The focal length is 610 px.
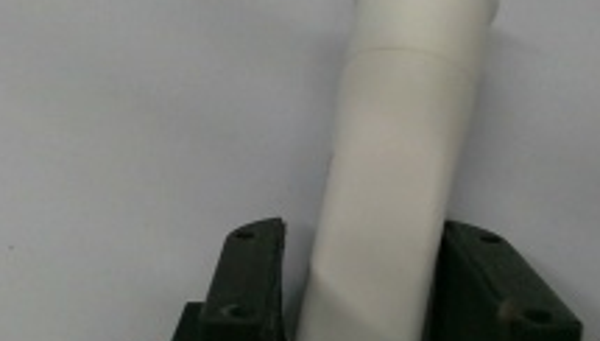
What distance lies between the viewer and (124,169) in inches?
4.88

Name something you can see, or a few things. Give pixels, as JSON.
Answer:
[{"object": "white plastic tube", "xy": [408, 127]}]

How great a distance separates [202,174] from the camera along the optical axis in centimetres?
12.3

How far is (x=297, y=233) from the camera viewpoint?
4.60 inches

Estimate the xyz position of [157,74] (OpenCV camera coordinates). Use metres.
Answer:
(-0.030, -0.020, 0.131)

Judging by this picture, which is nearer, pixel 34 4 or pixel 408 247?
pixel 408 247

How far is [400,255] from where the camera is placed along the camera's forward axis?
3.28 inches

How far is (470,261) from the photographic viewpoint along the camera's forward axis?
0.080 meters

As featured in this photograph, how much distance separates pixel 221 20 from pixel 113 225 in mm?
50

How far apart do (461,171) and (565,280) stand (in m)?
0.028

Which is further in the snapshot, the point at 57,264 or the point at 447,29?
the point at 57,264

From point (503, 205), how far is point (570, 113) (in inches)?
0.96

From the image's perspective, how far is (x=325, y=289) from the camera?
0.084m

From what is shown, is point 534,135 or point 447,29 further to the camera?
point 534,135

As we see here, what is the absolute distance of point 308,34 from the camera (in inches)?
5.22

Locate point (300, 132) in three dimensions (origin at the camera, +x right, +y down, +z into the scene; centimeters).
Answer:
(0.0, -0.7, 12.5)

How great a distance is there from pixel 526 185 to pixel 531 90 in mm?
21

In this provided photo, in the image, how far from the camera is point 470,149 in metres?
0.122
